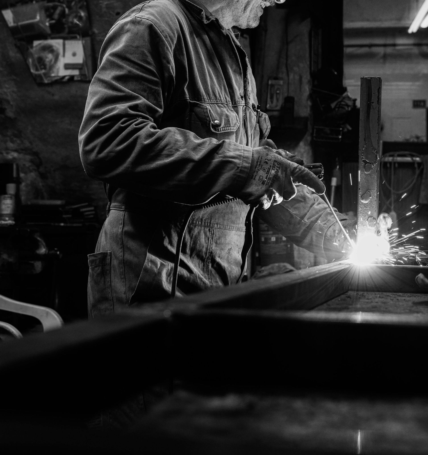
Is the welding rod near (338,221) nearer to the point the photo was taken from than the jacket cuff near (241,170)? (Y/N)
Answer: N.
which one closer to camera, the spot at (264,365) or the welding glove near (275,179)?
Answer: The spot at (264,365).
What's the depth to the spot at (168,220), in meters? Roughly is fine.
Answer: Approximately 1.4 metres.
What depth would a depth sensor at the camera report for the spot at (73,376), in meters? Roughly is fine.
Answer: Approximately 0.8 metres.
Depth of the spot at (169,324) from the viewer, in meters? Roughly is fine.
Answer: Approximately 0.8 metres.
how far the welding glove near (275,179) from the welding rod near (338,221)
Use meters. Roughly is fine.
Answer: Approximately 0.3 metres.
